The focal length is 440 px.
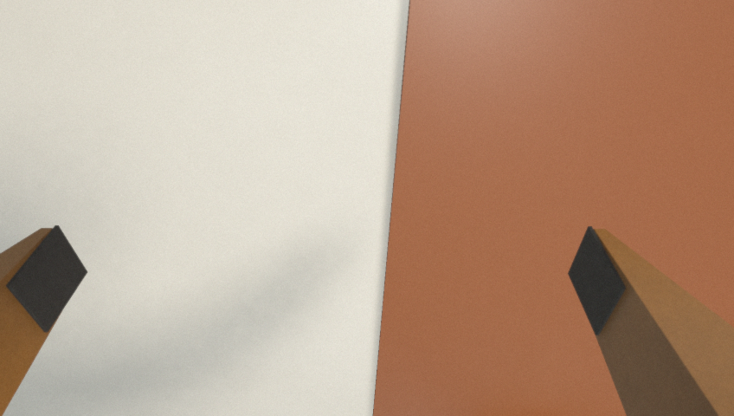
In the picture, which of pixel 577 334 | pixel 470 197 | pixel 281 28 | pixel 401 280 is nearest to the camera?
pixel 281 28

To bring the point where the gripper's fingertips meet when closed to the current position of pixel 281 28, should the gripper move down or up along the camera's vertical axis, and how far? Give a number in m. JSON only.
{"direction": "up", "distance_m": 0.055}

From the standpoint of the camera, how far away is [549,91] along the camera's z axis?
0.399 feet

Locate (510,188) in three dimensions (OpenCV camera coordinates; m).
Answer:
(0.047, -0.006, 0.145)

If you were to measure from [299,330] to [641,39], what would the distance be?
0.171 metres

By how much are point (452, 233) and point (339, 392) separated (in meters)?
0.137

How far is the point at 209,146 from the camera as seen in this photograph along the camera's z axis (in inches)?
5.37

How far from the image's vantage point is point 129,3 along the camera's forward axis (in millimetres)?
108

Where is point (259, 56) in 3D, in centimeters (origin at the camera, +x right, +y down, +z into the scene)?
(-2.9, -4.1, 11.7)

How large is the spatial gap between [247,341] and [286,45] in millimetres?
148

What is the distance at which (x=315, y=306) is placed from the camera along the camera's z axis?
0.632 feet

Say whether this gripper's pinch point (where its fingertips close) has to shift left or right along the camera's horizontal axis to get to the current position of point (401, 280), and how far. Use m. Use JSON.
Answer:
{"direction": "right", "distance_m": 0.023}

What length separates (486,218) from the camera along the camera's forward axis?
154mm

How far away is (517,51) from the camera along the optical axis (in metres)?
0.114

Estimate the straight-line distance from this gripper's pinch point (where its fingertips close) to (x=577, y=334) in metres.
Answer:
0.166

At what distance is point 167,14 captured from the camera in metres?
0.110

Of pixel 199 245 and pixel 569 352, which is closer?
pixel 199 245

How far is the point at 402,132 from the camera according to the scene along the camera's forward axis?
13.0cm

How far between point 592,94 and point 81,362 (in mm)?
257

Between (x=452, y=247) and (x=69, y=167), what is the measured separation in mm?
133

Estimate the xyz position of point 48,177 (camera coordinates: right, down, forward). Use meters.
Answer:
(-0.105, -0.010, 0.144)

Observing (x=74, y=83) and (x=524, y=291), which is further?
(x=524, y=291)

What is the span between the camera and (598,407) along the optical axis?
25.6 centimetres

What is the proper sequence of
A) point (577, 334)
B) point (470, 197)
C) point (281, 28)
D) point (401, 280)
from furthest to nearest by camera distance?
point (577, 334), point (401, 280), point (470, 197), point (281, 28)

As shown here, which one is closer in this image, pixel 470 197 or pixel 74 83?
pixel 74 83

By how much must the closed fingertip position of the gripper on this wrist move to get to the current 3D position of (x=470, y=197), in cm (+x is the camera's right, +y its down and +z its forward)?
(4.4, -1.2, 6.0)

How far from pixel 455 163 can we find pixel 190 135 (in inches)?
3.24
